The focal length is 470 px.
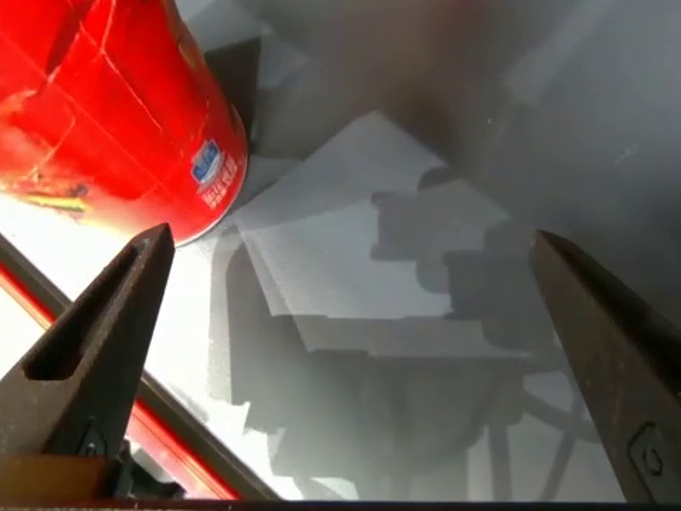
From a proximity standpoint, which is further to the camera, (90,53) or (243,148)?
(243,148)

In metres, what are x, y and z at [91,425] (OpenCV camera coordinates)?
(-0.041, 0.028, 0.074)

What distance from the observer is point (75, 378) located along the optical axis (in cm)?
7.2

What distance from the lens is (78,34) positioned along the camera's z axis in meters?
0.065

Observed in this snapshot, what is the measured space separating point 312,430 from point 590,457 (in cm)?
9.1

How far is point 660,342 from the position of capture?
8.4cm

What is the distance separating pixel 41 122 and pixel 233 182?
3.34 inches

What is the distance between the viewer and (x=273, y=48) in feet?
0.595

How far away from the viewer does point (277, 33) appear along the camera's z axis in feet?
0.600

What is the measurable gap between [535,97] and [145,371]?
177mm

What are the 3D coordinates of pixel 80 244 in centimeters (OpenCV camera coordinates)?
(-9.6, -0.4, 16.6)

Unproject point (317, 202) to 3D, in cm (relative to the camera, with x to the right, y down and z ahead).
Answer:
(-0.9, -1.9, 16.9)

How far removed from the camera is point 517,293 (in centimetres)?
16.2

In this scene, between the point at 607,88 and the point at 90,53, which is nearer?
the point at 90,53

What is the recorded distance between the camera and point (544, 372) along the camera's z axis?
0.157m

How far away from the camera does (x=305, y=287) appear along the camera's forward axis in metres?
0.164

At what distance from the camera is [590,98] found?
178 millimetres

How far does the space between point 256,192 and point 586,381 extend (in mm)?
121

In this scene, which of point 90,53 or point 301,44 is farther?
point 301,44

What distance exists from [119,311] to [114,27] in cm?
5.0

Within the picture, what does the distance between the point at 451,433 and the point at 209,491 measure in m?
0.084
